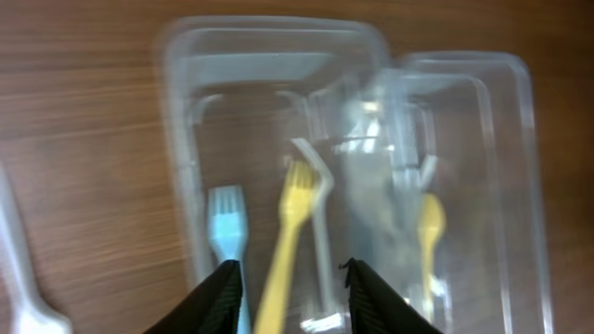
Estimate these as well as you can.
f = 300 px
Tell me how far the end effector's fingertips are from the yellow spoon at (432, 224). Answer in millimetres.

252 millimetres

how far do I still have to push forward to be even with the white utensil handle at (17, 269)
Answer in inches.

3.1 inches

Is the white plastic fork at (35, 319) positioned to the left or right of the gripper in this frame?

Left

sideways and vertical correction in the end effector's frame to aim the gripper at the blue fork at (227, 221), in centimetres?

Left by 5.6 centimetres, down by 7.5 centimetres

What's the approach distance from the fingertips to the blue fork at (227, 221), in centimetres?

13.0 centimetres

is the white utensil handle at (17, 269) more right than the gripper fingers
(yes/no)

No

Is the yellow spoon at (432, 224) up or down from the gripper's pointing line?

Down

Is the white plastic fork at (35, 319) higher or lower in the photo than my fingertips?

Lower

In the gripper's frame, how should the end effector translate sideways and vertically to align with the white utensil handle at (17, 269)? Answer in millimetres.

Left by 187 millimetres, down by 77 millimetres

